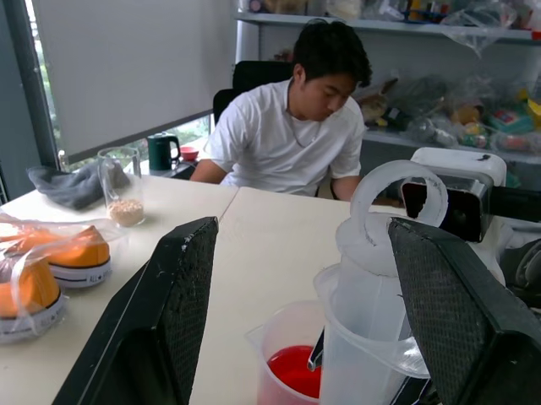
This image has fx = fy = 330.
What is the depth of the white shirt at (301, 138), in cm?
106.3
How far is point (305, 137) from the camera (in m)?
1.022
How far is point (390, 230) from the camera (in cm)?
10.5
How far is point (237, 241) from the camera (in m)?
0.552
